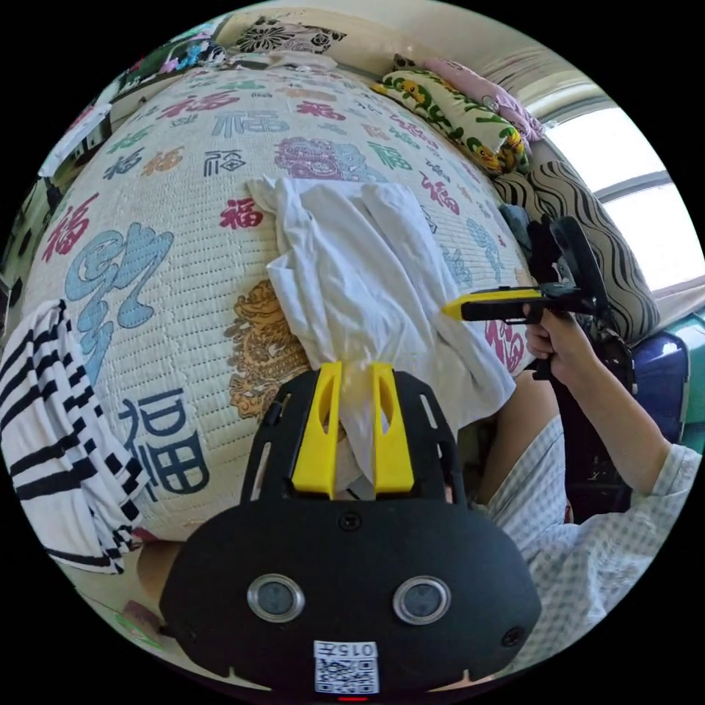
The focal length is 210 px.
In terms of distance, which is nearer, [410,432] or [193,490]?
[410,432]

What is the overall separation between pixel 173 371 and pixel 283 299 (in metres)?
0.12

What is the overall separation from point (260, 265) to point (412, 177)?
15.34 inches

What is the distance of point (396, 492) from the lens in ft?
0.20

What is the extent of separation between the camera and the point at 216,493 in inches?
4.95

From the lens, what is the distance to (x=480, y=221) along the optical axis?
0.44 meters

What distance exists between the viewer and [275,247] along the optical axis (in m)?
0.19

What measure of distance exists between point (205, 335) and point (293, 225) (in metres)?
0.14

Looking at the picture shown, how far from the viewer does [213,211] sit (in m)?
0.16

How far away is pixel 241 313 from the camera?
0.17 m

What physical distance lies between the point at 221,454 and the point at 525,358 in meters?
0.62

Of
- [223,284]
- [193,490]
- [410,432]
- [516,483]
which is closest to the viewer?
[410,432]

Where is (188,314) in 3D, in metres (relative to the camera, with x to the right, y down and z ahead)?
(-0.148, -0.040, 0.146)

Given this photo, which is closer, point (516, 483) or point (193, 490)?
point (193, 490)

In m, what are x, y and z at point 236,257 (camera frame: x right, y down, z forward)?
(-0.117, -0.101, 0.170)

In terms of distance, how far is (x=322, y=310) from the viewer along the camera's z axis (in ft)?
0.58

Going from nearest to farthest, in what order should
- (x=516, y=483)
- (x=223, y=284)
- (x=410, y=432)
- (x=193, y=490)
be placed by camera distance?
1. (x=410, y=432)
2. (x=193, y=490)
3. (x=223, y=284)
4. (x=516, y=483)

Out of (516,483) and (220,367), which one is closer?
(220,367)

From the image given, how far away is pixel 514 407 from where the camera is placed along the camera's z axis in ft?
1.25

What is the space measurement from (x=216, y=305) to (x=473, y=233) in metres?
0.53

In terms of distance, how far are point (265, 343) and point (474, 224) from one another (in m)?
0.56

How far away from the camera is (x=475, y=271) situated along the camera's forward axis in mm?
352

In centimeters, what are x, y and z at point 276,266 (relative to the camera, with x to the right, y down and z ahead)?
(-7.4, -8.7, 17.4)
